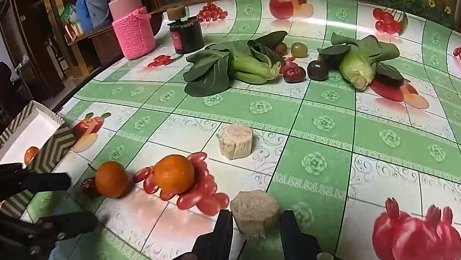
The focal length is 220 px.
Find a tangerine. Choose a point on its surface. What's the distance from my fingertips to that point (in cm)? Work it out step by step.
Where the fingertips would meet: at (256, 220), depth: about 12.9 cm
Tangerine: at (173, 173), depth: about 15.3 cm
Ahead = object depth - fingertip depth = 15.3 - 12.9 = 2.4 cm
Right of the fingertips: about -6.0 cm
Down from the fingertips: about -2.6 cm
Distance = sqrt(ahead^2 + right^2 + down^2) = sqrt(2.4^2 + (-6.0)^2 + (-2.6)^2) = 7.0 cm
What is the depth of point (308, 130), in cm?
20.1
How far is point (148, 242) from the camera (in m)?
0.142
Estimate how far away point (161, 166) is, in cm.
15.7
